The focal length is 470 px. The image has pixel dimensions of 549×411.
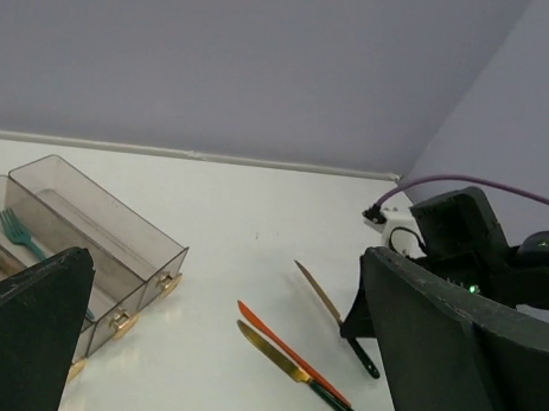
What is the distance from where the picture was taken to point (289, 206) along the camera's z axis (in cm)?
84.1

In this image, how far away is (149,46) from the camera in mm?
702

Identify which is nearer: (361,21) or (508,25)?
(361,21)

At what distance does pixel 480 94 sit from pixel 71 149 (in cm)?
82.1

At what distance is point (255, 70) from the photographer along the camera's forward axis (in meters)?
0.801

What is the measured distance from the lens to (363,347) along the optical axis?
0.640 metres

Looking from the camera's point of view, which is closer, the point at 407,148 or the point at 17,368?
the point at 17,368

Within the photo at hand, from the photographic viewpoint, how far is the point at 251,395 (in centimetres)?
51.3

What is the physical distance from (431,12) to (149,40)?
50.6 cm

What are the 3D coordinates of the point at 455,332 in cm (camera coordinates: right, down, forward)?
(3.3, 2.3, 8.7)

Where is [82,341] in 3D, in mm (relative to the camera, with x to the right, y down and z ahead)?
(-182, 129, 427)

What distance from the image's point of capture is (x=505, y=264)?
46.2 cm

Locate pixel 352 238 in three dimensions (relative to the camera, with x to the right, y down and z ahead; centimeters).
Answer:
(13.8, 6.0, 84.3)

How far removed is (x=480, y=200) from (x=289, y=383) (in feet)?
0.961

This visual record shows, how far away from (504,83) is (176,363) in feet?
2.753

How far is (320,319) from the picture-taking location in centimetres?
64.9

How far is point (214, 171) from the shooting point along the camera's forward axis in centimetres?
82.7

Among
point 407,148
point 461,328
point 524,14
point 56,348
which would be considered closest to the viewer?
point 461,328

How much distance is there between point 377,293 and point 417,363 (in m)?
0.035

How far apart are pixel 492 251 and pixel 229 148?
55.3 cm

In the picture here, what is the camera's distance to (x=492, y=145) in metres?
0.974

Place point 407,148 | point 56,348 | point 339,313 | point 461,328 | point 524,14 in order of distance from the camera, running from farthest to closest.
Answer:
point 407,148 → point 524,14 → point 339,313 → point 56,348 → point 461,328
